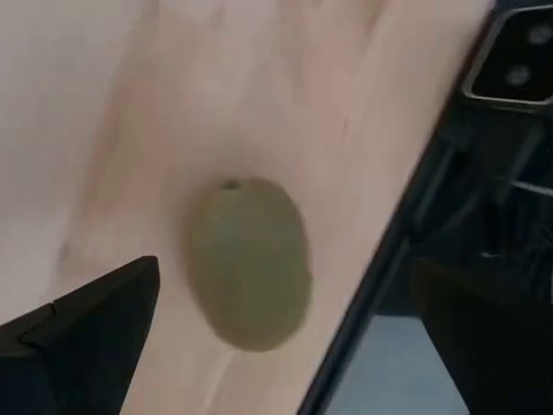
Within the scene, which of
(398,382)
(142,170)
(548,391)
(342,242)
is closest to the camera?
(548,391)

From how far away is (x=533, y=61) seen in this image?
16.4cm

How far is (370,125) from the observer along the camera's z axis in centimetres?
18.6

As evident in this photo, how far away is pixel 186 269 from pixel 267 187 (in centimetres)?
5.3

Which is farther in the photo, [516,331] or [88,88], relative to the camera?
[88,88]

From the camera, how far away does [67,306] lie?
0.231 ft

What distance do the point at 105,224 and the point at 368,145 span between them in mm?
128

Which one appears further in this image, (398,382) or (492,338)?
(398,382)

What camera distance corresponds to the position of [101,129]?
13.7 centimetres

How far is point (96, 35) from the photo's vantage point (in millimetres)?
127

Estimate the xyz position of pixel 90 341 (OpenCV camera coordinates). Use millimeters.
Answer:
(-35, 26, 68)

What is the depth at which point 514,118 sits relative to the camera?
0.169 metres

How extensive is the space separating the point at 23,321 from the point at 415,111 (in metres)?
0.188

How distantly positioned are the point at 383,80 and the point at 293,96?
0.158 ft

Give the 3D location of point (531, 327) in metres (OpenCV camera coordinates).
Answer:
(0.046, 0.022, 0.069)

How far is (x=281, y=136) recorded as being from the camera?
168 millimetres

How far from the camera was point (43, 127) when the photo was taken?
0.129 m
